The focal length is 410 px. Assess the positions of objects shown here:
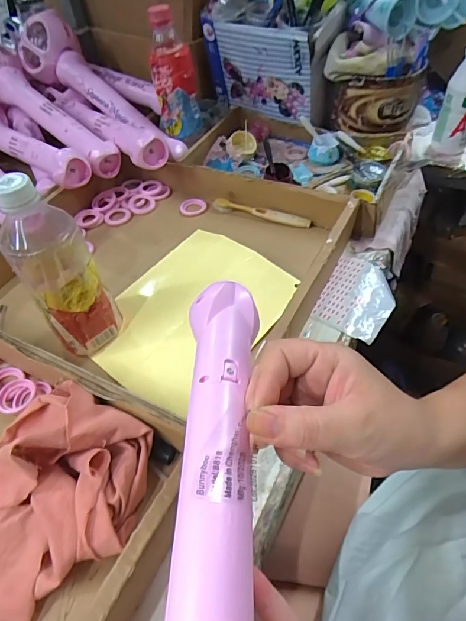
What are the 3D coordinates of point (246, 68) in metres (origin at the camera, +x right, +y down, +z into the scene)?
(0.020, -0.360, 0.614)

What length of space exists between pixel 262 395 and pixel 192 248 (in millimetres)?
323

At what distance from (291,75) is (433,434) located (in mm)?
548

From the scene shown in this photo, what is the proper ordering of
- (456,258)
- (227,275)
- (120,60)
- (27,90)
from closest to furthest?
(227,275)
(27,90)
(120,60)
(456,258)

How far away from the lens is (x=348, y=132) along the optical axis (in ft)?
2.073

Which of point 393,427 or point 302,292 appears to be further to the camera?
point 302,292

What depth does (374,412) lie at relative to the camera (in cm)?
21.7

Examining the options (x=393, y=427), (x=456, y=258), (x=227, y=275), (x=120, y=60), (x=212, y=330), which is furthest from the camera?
(x=456, y=258)

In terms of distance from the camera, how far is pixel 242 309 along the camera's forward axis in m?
0.286

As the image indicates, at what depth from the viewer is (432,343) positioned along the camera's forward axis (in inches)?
37.16

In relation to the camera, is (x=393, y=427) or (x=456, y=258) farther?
(x=456, y=258)

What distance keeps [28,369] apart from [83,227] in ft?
0.760

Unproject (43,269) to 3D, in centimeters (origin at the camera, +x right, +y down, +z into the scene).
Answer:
(-15.8, -3.4, 34.4)

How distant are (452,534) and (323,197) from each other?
0.373m

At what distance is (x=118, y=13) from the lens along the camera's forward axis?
0.660 meters

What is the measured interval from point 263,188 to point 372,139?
0.687ft

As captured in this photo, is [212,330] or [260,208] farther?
[260,208]

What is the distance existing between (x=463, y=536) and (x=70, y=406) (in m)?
0.303

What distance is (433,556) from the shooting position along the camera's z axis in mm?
299

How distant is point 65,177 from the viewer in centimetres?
52.8

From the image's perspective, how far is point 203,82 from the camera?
26.22 inches

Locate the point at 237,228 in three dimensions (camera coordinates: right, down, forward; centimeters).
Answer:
(0.6, -10.9, 54.9)

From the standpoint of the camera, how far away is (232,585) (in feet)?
0.561
